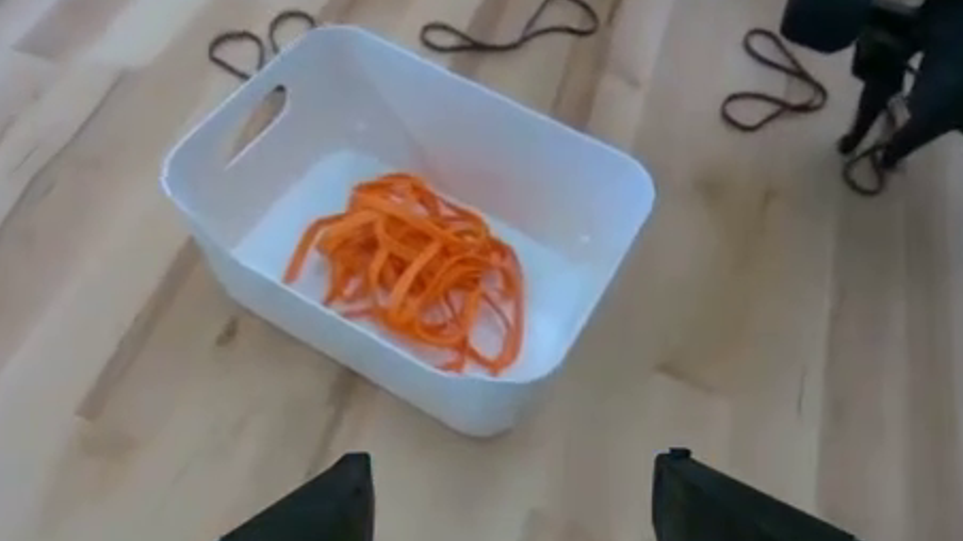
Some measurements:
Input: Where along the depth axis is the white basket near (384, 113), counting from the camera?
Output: 38.2 cm
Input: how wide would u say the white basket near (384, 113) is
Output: 21.1 cm
